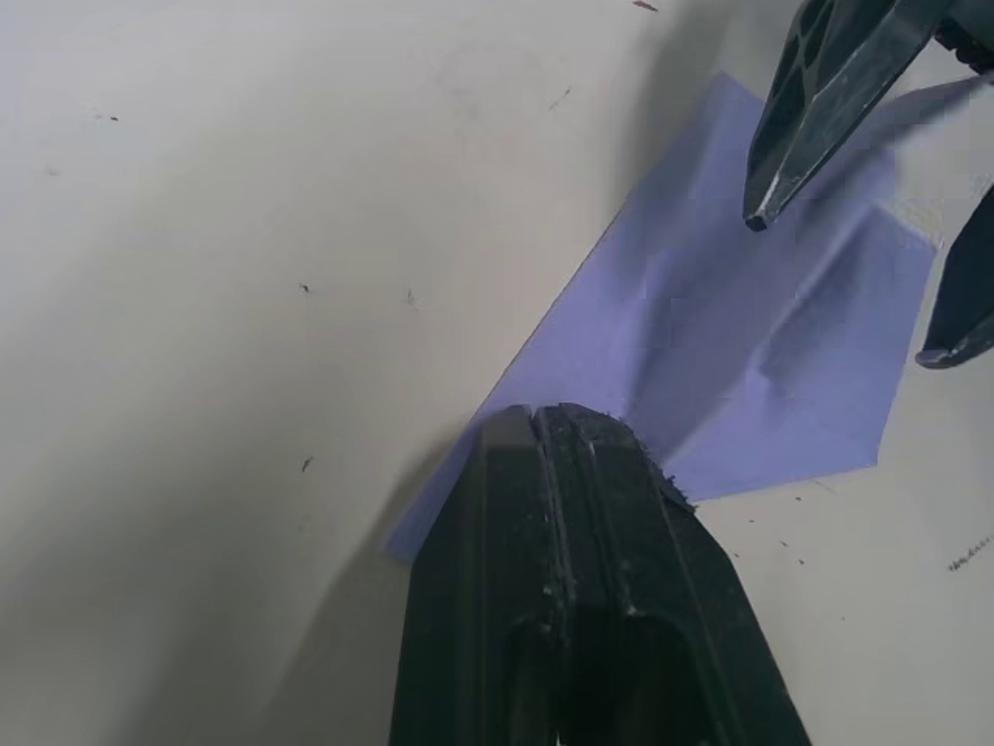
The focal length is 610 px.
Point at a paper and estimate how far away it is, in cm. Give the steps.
Position in the image: (802, 372)
Opposite edges: (592, 252), (877, 454)
Apparent size = sqrt((877 - 592)**2 + (454 - 252)**2) = 349 px
Actual size ~ 7.4 cm
Distance = focal length * actual size / apparent size = 610 * 7.4 / 349 = 12.9 cm
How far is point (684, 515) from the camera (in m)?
0.068
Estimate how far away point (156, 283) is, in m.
0.093
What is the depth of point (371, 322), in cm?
10.1
